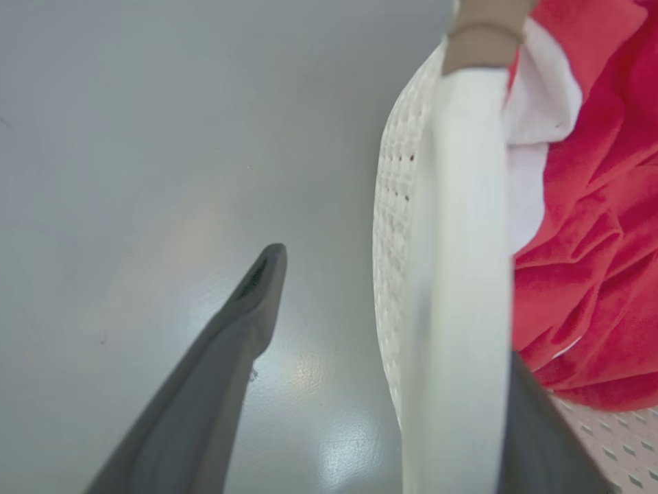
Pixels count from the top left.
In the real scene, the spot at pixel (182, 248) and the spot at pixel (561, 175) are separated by 0.187 m, point to point.
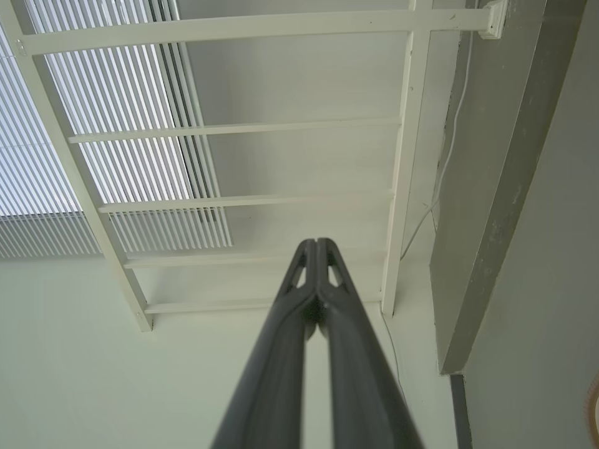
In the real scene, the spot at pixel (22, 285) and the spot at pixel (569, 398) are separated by 1.725 m, point to point.
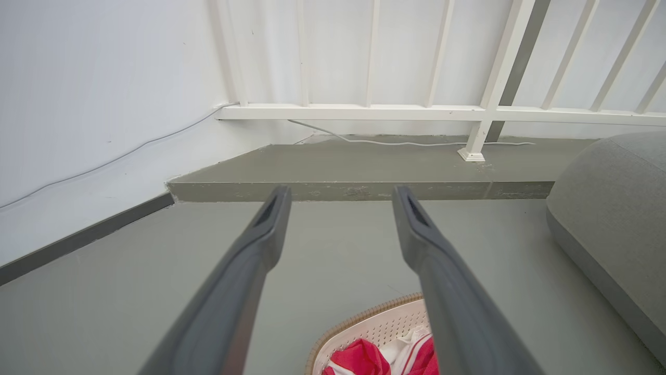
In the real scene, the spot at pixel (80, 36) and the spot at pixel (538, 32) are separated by 1.286 m, point to point.
